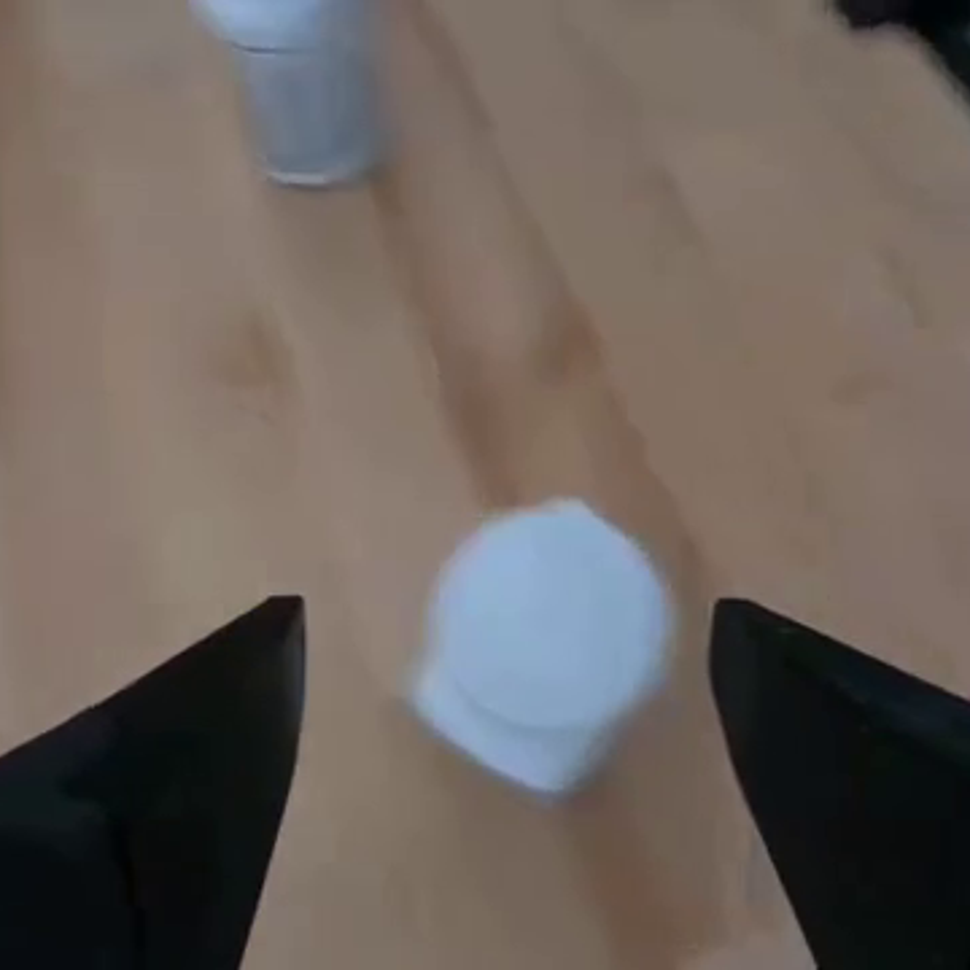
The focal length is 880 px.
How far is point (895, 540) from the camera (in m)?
0.237
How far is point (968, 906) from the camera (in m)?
0.064
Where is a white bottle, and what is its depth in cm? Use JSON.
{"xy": [545, 648], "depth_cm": 14.6}
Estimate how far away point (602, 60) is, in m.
0.308
